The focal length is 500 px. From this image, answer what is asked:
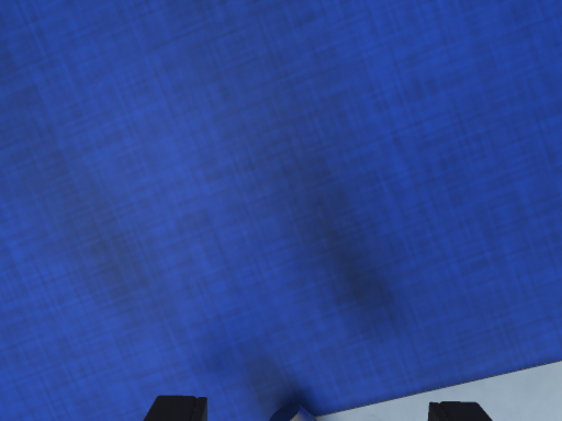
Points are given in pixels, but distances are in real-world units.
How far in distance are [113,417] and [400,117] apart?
0.104m

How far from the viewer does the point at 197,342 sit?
12.5cm

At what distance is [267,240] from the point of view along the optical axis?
0.122m

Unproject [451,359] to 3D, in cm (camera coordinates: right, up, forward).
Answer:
(4.2, -3.7, 12.3)

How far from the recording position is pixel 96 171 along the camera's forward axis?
0.398 ft

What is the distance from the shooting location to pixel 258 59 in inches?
4.59

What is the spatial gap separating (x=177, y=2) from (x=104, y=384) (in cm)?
9.6

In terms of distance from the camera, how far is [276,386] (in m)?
0.126

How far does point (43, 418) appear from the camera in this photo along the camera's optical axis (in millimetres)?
130

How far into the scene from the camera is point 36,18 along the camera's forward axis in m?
0.117

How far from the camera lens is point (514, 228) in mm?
119

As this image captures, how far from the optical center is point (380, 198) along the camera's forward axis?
0.119m

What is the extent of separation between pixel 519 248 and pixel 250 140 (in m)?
0.069

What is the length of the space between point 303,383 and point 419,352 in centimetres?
3.0

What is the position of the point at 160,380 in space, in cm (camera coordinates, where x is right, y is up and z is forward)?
(-3.1, -4.3, 12.7)

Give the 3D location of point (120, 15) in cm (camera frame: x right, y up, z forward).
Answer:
(-3.7, 4.5, 11.7)

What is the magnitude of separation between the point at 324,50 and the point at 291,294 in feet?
0.192

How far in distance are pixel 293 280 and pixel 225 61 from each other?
0.179ft
